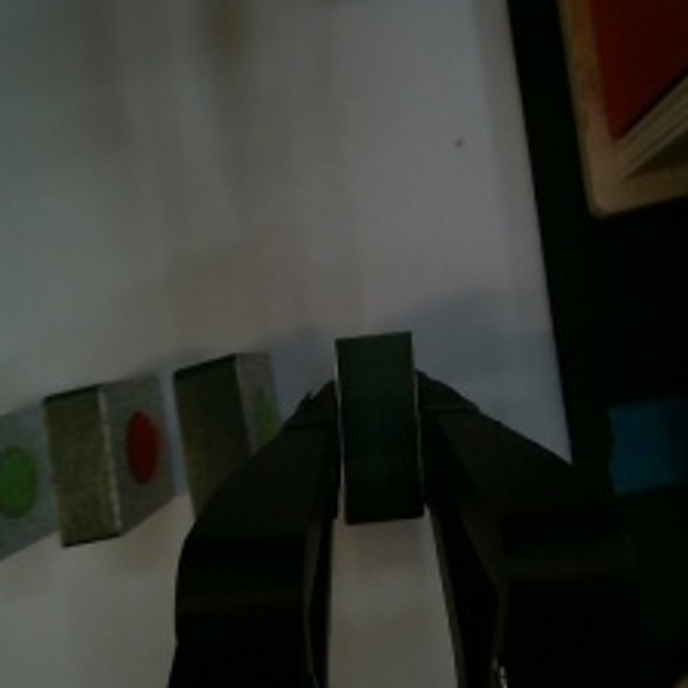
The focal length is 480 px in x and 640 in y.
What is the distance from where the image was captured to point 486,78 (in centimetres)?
17.5

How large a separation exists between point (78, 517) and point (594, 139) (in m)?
0.192

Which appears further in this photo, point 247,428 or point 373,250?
point 373,250

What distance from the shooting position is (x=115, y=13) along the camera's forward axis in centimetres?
19.2

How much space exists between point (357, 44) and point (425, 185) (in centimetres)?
4.8

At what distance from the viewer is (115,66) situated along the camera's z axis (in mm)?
192

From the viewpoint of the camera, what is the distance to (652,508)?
16.6cm

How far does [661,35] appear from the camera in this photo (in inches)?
4.55

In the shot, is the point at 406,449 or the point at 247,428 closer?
the point at 406,449

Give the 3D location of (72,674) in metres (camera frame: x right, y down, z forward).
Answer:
(-0.107, 0.098, 0.189)

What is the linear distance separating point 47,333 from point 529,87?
0.199 m

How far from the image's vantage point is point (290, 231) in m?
0.183

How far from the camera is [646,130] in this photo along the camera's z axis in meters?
0.133

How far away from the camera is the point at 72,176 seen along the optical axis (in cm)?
19.3

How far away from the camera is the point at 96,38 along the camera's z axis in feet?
0.633

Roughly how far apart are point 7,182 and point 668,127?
0.233m

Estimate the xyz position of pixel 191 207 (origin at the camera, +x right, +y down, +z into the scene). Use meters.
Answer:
(-0.059, -0.040, 0.187)

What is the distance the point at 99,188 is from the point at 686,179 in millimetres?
212

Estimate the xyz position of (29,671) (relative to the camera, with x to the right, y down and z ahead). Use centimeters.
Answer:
(-12.5, 9.7, 19.1)

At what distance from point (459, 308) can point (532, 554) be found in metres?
0.110

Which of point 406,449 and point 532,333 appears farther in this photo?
point 532,333

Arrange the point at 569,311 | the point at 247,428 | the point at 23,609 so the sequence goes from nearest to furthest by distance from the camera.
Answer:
1. the point at 247,428
2. the point at 569,311
3. the point at 23,609

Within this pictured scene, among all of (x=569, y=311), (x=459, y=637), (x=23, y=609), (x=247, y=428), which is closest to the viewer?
(x=459, y=637)
